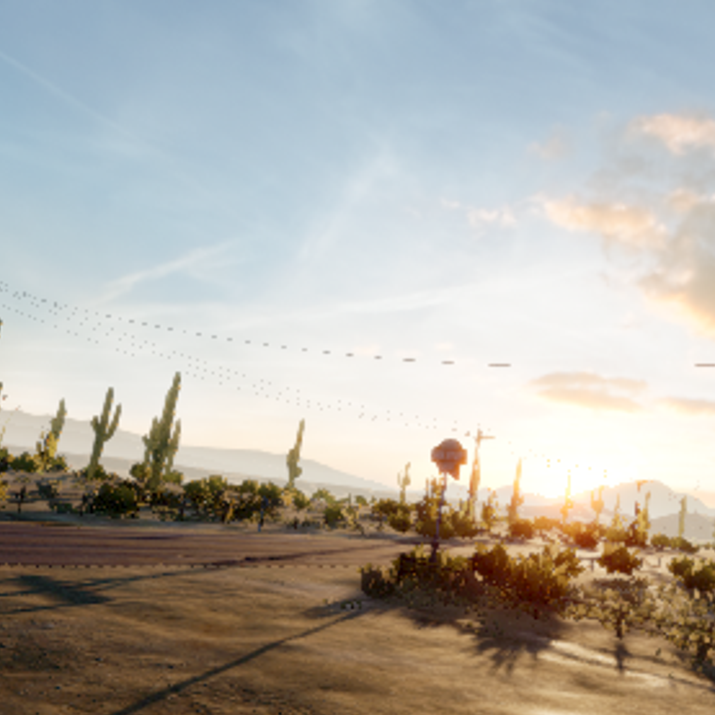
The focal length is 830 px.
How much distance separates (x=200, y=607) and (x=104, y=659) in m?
4.93

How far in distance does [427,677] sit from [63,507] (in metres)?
26.1

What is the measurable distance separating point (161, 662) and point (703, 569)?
111 feet

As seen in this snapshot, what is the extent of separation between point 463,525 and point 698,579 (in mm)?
20756

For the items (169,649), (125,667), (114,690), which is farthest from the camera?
(169,649)

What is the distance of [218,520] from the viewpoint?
43994 millimetres

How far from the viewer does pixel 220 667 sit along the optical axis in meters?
12.9

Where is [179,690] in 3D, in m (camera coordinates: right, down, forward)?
(-2.23, 4.54, 11.55)

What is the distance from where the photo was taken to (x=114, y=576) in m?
20.4

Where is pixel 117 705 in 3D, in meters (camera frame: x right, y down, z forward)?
(-2.78, 4.33, 10.68)

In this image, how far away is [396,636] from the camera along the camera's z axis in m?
16.9

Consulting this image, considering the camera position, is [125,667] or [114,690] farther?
[125,667]

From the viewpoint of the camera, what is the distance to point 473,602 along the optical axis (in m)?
23.5

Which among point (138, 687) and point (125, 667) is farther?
point (125, 667)

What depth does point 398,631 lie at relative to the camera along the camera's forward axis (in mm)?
17527

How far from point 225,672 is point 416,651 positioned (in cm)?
445

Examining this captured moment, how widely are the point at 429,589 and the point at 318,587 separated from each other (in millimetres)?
3290

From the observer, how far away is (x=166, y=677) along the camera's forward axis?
12102mm

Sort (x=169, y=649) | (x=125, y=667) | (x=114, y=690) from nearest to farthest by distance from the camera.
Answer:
(x=114, y=690) < (x=125, y=667) < (x=169, y=649)

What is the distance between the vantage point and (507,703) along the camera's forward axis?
41.3ft

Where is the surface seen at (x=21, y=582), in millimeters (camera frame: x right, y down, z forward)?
(-6504, 4694, 18195)

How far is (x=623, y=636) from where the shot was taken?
2067 centimetres
